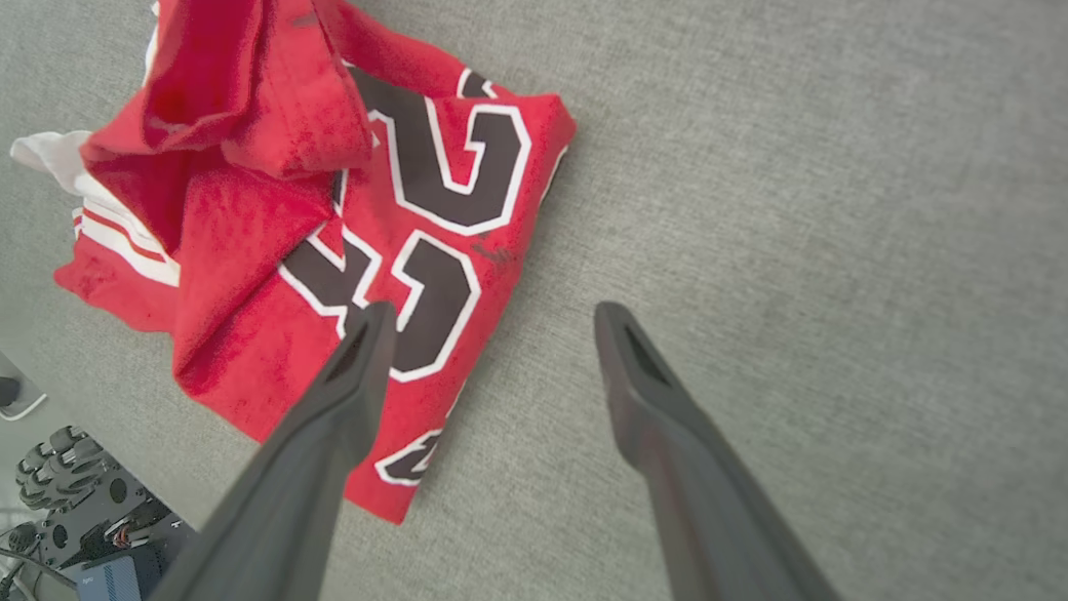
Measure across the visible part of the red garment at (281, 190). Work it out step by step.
Real span ≈ 13.1 cm
Endpoints: (121, 113), (507, 299)
Span in pixels = √((507 - 121)² + (299 - 113)²) = 428 px
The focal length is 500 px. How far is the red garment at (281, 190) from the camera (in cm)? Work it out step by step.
Depth = focal length × real span / span in pixels = 500 × 13.1 / 428 = 15.3 cm
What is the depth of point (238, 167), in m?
0.16
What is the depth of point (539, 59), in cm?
17.8
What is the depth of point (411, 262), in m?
0.15
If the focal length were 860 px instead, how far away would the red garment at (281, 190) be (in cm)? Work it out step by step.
Depth = focal length × real span / span in pixels = 860 × 13.1 / 428 = 26.3 cm
